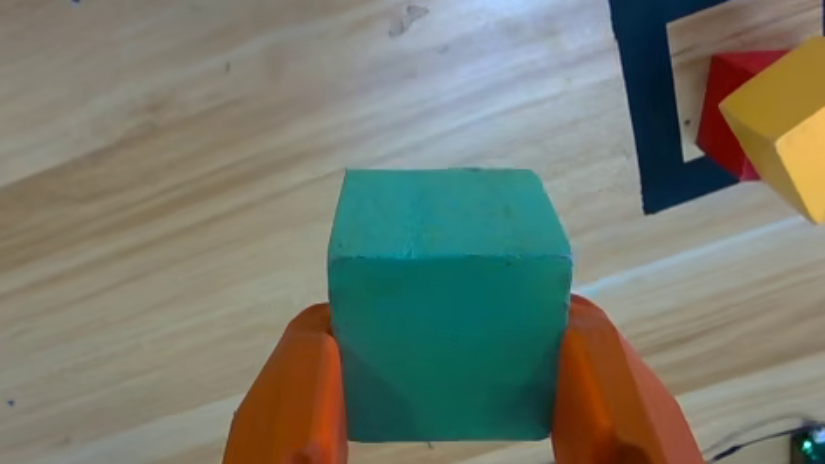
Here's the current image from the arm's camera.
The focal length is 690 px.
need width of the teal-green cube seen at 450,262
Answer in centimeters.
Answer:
4.0
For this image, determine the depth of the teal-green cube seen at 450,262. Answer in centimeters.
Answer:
11.3
